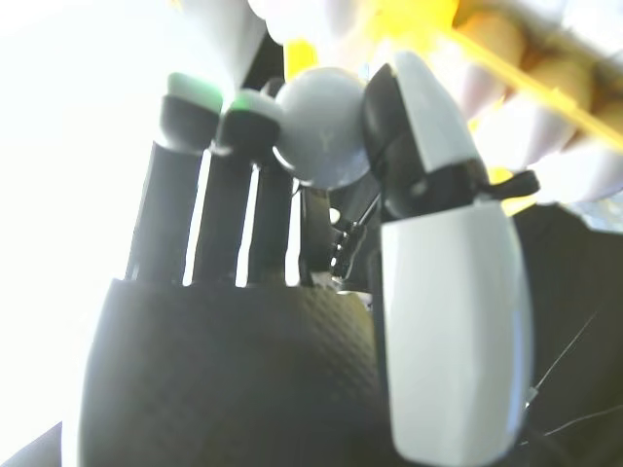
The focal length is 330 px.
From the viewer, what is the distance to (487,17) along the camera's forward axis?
0.170 meters

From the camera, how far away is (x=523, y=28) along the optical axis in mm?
171

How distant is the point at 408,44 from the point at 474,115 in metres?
0.066

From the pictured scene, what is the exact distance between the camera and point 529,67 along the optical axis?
0.175m

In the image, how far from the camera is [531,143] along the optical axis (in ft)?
0.590

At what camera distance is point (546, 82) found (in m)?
0.164

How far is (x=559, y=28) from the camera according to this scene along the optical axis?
0.508ft

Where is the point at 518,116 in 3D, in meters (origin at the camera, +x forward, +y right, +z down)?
(0.178, 0.110, -0.078)

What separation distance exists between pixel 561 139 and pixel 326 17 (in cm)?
15.1

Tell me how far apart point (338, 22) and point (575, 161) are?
161 mm

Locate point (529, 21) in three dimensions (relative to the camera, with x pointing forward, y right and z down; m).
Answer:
(0.163, 0.108, -0.122)

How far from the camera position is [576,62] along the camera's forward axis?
166 mm

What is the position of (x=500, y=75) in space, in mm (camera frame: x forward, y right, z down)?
(169, 95, -96)

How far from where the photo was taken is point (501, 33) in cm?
16.7

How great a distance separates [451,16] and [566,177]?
0.116m

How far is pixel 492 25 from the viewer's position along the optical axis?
168mm
